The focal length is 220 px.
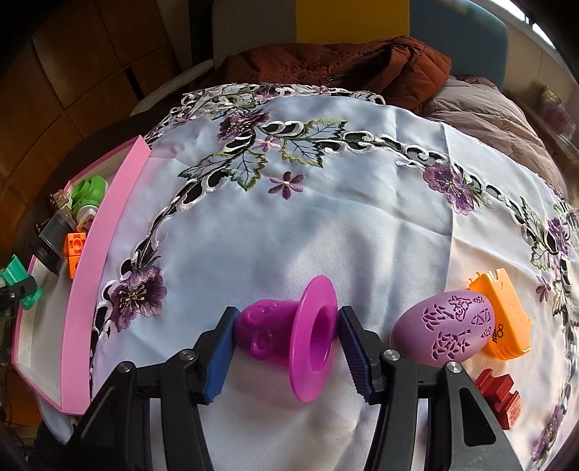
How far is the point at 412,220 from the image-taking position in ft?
0.470

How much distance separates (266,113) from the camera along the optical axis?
22.7 cm

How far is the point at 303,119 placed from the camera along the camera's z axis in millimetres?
213

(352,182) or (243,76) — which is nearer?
(352,182)

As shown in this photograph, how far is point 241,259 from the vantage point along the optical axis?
139 millimetres

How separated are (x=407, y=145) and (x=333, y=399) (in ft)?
0.747

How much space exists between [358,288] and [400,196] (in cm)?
8.5

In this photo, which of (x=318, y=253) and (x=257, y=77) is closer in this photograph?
(x=318, y=253)

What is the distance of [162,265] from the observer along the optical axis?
0.140m

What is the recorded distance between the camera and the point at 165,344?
0.115 metres

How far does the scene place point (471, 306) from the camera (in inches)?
3.54

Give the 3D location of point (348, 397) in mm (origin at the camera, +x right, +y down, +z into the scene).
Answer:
(32, 76, 96)

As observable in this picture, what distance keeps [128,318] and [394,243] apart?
0.191m

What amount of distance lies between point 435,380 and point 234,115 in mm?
315

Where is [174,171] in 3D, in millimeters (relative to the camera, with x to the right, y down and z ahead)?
(-118, -84, 198)

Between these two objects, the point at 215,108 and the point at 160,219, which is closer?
the point at 160,219

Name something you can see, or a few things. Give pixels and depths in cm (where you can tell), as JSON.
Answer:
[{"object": "brown jacket", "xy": [344, 62]}, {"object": "embroidered cloth", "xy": [308, 217], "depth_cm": 15.0}, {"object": "red block", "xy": [498, 399]}, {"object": "purple patterned egg", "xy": [445, 330], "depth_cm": 8.5}]

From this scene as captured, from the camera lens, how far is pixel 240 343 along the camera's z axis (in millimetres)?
101
